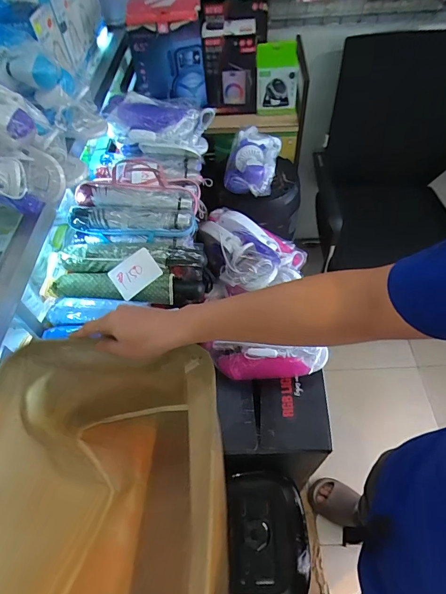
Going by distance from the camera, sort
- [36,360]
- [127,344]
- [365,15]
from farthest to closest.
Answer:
1. [365,15]
2. [36,360]
3. [127,344]

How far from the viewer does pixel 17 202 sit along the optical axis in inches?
24.02

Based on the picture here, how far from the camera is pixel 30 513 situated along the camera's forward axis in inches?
17.93

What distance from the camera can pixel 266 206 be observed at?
99.8 centimetres

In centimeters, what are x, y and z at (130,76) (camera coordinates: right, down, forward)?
(-26.5, -62.8, 105.1)

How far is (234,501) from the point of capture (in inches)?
28.16

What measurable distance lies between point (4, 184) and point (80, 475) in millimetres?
459

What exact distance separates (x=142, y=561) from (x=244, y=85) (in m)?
1.165

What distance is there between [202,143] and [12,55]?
0.456 m

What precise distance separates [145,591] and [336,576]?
851 millimetres

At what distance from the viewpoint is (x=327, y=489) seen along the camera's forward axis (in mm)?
1242

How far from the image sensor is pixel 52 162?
0.641 m

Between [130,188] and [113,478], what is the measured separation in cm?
55.5

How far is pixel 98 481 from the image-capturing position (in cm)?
55.6

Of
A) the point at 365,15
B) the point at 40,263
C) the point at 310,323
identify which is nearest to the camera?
the point at 310,323

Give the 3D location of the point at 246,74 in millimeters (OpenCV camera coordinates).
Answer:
(67, -639, 1056)

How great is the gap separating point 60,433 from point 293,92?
1.081 meters

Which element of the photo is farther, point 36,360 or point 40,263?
point 40,263

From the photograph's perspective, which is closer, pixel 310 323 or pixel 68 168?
pixel 310 323

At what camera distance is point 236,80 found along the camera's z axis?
1.074 m

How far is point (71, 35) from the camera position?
900mm

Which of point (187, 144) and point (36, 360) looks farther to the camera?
point (187, 144)

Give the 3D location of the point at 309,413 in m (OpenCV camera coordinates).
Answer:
(0.174, 0.236, 0.745)
